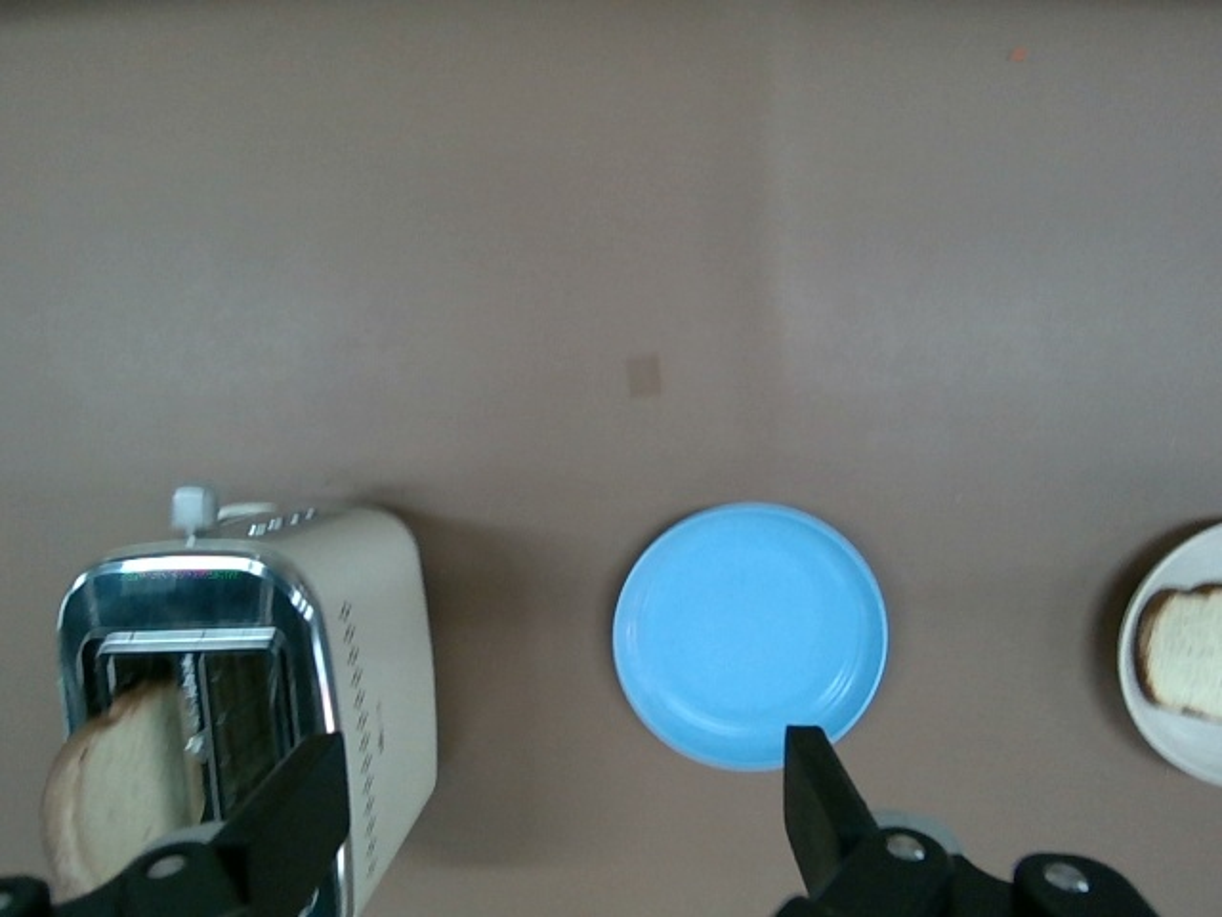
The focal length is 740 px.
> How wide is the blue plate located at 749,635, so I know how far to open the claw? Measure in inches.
7.8 inches
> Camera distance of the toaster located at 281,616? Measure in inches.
15.4 inches
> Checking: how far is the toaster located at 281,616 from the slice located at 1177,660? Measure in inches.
23.4 inches
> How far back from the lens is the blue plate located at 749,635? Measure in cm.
55.2 centimeters
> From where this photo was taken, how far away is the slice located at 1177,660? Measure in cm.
52.3 centimeters
